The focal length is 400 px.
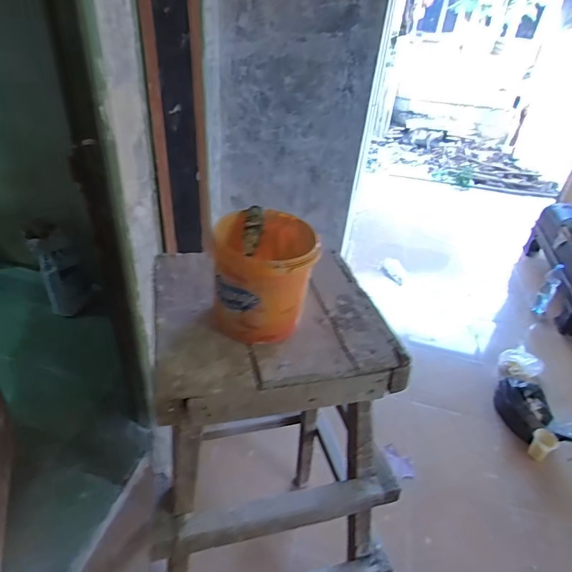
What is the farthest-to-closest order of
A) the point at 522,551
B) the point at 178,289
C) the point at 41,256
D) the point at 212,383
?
the point at 41,256
the point at 522,551
the point at 178,289
the point at 212,383

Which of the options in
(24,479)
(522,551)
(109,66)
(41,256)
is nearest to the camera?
(109,66)

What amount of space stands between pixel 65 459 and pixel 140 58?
1400 mm

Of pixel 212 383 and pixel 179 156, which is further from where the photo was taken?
pixel 179 156

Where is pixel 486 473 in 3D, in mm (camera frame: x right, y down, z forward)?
(781, 732, 1663)

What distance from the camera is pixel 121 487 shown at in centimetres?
148.6

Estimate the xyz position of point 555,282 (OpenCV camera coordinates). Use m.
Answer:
(1.597, -0.025, 2.512)

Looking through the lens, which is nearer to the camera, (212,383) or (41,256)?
(212,383)

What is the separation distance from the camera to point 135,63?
3.453 feet

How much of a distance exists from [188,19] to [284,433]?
4.930ft

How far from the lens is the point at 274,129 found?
5.369ft

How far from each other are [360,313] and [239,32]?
1254 mm

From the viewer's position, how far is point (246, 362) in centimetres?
59.5

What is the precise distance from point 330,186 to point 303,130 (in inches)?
10.15

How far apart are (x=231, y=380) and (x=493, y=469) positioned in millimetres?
1510

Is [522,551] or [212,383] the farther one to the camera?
[522,551]

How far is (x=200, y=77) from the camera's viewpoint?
1.398m

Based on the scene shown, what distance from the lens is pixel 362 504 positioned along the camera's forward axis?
82.1cm

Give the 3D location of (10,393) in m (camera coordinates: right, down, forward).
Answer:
(-1.232, 0.479, 1.753)

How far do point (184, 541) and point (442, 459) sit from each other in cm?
130.4

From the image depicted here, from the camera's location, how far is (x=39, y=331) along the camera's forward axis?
2034mm

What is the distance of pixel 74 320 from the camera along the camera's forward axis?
2.097m

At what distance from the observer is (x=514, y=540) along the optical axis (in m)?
1.568
